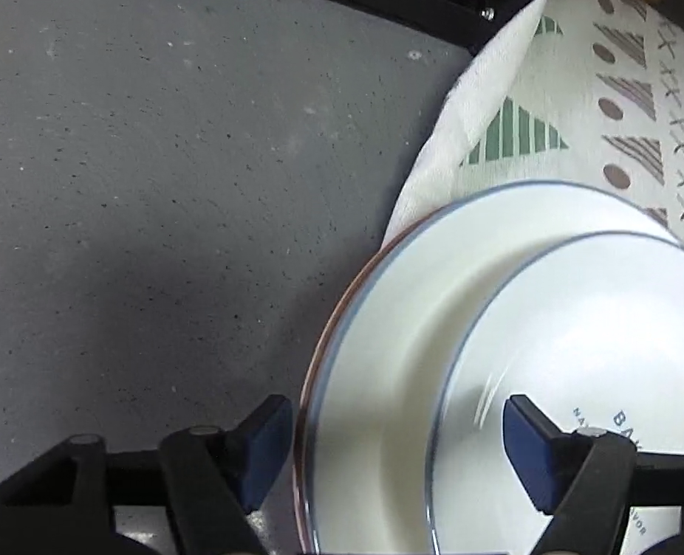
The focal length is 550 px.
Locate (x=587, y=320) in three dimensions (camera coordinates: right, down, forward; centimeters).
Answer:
(8.7, 1.6, 18.1)

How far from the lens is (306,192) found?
8.13 inches

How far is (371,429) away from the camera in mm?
141

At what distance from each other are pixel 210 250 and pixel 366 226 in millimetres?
60

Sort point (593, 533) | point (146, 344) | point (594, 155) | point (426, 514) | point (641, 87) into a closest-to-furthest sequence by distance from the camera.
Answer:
point (593, 533) → point (426, 514) → point (146, 344) → point (594, 155) → point (641, 87)

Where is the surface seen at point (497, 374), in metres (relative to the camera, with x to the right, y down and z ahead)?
(0.049, 0.031, 0.167)

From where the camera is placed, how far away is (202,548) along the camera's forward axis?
0.065 meters

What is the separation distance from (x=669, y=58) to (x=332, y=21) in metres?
0.241

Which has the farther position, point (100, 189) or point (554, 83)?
point (554, 83)

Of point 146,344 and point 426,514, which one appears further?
point 146,344

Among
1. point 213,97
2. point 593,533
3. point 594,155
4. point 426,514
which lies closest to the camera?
point 593,533

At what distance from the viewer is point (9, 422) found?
15.5 cm

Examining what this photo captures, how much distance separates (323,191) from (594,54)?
0.642 ft

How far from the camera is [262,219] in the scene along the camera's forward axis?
199mm

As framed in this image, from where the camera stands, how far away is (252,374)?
0.183 meters

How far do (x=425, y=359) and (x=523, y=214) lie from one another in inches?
2.35

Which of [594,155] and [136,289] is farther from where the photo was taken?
[594,155]

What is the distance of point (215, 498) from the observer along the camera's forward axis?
7.7cm

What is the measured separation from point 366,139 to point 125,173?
0.318 feet

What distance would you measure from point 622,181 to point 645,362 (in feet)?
0.357

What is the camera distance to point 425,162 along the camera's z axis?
0.199m

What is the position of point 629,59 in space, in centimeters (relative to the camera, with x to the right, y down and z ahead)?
(17.7, -13.8, 29.0)

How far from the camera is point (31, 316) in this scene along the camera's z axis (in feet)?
0.546
